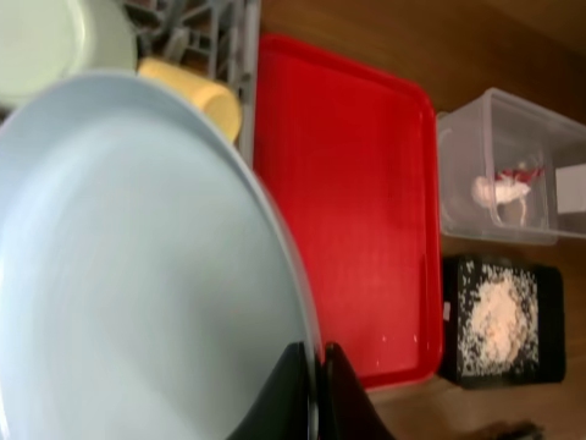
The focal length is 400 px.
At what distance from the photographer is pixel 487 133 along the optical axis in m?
0.48

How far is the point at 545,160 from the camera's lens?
2.289 ft

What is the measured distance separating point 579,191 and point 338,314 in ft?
1.66

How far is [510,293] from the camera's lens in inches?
24.38

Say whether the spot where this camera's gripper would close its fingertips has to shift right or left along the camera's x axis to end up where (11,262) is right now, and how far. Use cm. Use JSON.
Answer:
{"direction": "left", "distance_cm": 9.7}

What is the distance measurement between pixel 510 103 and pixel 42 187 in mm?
564

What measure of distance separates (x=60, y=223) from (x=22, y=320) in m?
0.04

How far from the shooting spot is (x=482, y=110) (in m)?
0.49

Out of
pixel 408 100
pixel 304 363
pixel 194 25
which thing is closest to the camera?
pixel 304 363

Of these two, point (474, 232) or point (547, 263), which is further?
point (547, 263)

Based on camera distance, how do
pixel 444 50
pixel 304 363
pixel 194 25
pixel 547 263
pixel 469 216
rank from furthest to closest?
pixel 547 263 > pixel 444 50 > pixel 469 216 > pixel 194 25 > pixel 304 363

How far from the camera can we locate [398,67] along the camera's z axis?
566 millimetres

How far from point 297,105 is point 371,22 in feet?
0.64

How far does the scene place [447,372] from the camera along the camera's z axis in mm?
509

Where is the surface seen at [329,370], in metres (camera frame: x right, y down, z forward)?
(0.007, 0.029, 0.075)

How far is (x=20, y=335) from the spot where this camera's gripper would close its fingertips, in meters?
0.10

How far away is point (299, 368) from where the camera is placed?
78 mm

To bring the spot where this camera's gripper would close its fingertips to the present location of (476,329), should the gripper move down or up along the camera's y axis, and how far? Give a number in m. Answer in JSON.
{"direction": "down", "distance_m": 0.130}

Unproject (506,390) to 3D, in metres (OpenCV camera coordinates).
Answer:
(0.334, 0.267, 0.595)

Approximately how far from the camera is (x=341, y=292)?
18.49 inches

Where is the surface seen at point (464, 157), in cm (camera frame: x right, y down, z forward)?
(23.2, -8.5, 52.0)

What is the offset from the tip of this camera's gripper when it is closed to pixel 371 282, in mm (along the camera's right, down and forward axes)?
(95, 45, 398)

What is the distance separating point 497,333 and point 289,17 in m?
0.54

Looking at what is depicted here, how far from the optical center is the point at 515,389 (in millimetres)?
607

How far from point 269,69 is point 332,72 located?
9.0cm

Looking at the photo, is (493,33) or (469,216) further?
(493,33)

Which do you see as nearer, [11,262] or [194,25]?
[11,262]
